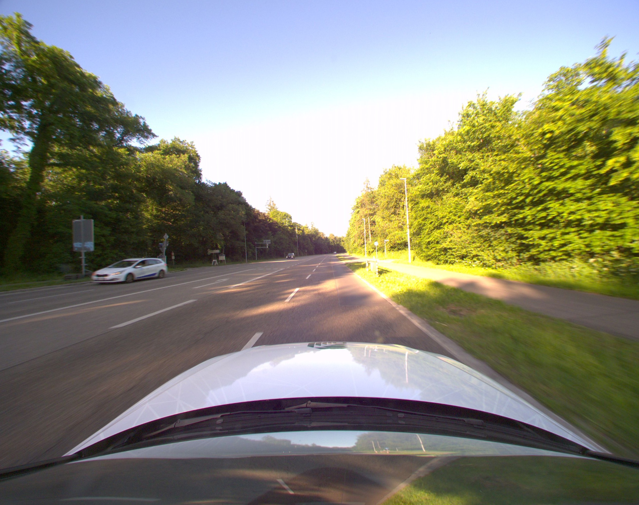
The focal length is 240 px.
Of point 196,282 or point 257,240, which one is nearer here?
point 196,282

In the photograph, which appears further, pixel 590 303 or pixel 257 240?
pixel 257 240

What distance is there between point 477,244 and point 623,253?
563 cm

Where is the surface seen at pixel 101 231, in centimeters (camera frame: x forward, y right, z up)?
(2043, -1901, 165)

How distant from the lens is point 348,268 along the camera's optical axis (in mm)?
24158

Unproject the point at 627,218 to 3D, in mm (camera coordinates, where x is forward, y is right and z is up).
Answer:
(7428, 9435, 1011)

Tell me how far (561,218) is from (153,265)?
22356 millimetres

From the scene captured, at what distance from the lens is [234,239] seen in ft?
150

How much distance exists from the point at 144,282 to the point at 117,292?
517 cm

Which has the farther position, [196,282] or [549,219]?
[196,282]

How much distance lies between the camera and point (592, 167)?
27.4 ft

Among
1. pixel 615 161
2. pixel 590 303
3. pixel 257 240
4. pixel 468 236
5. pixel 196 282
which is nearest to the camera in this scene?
pixel 590 303

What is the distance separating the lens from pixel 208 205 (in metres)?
41.9

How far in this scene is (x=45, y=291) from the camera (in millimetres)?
11582

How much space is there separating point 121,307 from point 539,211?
50.2ft

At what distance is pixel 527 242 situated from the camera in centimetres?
1003

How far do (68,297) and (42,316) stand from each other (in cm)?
403

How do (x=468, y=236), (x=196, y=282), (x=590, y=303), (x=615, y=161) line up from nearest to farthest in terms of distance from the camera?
(x=590, y=303)
(x=615, y=161)
(x=196, y=282)
(x=468, y=236)

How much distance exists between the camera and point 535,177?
33.3 ft

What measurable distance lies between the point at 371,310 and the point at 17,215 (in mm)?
27213

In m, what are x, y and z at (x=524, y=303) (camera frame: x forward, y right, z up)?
(6.56, 5.52, -1.43)

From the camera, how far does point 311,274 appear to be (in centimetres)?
1743

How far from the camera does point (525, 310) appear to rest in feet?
19.4
